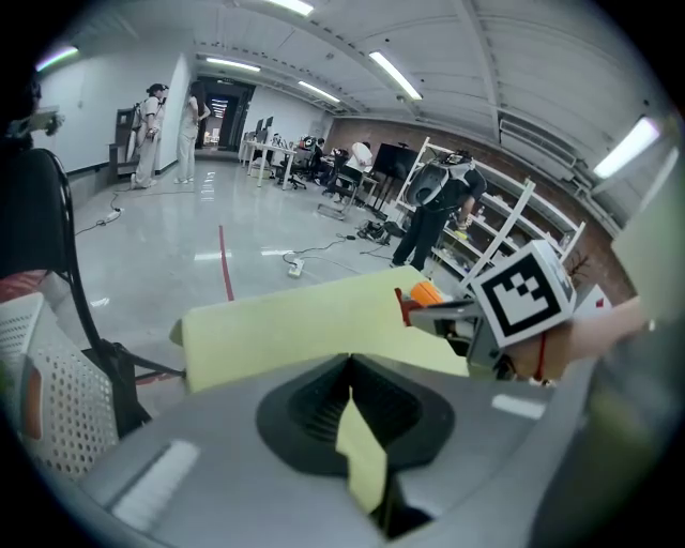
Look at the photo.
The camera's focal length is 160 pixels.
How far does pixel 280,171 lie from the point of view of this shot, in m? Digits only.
3.34
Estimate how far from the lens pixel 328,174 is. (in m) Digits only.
4.30
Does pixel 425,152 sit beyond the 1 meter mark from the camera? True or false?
True
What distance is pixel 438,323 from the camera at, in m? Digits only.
0.17
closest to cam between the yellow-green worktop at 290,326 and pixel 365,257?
yellow-green worktop at 290,326
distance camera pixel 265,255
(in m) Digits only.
1.16
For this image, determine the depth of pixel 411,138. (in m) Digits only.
3.08
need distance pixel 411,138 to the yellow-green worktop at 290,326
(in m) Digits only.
4.68
